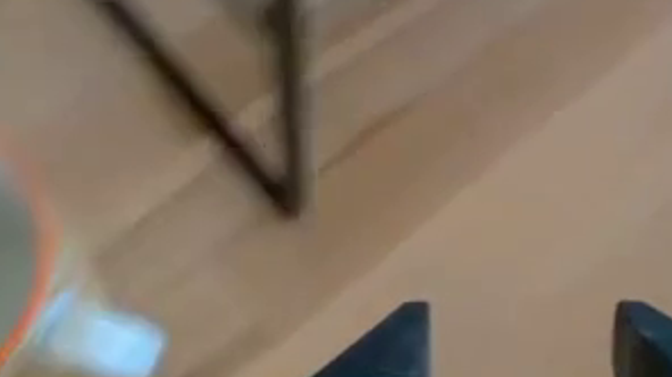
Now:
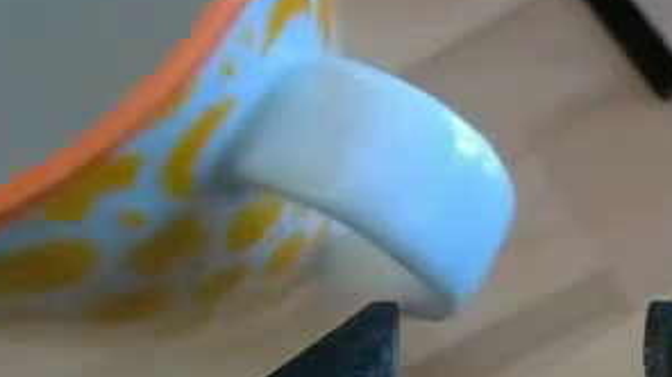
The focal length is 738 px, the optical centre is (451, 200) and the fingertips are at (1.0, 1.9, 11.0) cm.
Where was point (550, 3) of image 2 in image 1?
[213, 174]
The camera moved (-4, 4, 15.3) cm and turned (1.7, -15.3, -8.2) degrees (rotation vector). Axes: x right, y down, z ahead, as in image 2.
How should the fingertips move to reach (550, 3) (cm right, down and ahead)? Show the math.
Match in image 1: (213, 174)
Lens distortion: small
Corrected for the turn = (213, 174) rotated by (-1.7, 15.3, 8.2) degrees = (422, 178)
Shift in y = 178 - 3 = 175 px
Pixels from centre = 178 - 200 = -22 px
Depth = (focal length · move down - pixels from centre · move ahead) / shift = (738 · 4 - (-22) · 15.3) / 175 = (2952 - (-336.6)) / 175 = 3288.6 / 175 = 18.8 cm
Right of the camera = (x - centre x) · depth / focal length = (550 - 451) · 18.8 / 738 = 2.5 cm
Down from the camera = (y - centre y) · depth / focal length = (3 - 200) · 18.8 / 738 = -5.0 cm
Offset = (right, down, depth) - fingertips = (2.5, -5.0, 18.8) - (1.0, 1.9, 11.0) = (1.5, -6.9, 7.8) cm
Would the fingertips close on that exact spot? no
